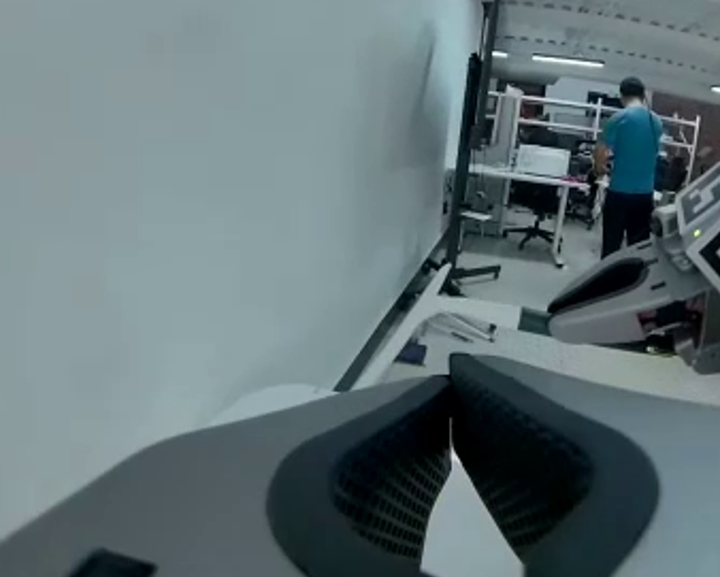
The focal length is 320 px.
Input: How much is the distance from the surface at (412, 62) to the surface at (693, 243), in m?
Output: I get 1.34 metres.
Input: Work out how far the surface at (693, 243) is from the camera's viewpoint. Report lengths in m.
Output: It's roughly 0.12 metres from the lens.
Input: What depth does the camera see the surface at (704, 60) at, in m?
Output: I'd say 1.82 metres.
